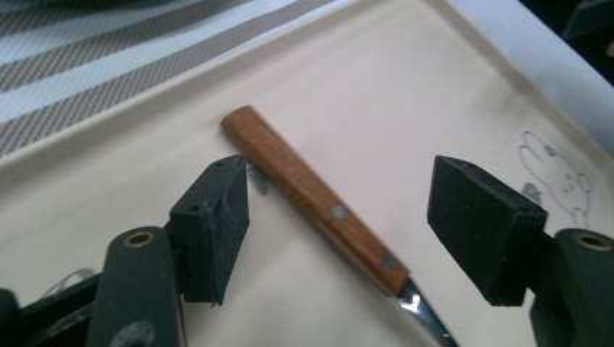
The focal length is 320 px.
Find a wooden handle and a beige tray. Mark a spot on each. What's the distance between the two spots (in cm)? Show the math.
Wooden handle: pixel (265, 148), depth ≈ 13.0 cm
Beige tray: pixel (384, 88), depth ≈ 20.1 cm
Gap in the image plane ≈ 8.0 cm
Depth gap = 20.1 - 13.0 = 7.1 cm
Distance = √(gap in the image plane² + depth gap²) = √(8.0² + 7.1²) = 10.7 cm
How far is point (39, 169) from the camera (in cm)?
10.0
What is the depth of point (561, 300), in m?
0.061
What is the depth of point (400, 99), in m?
0.203
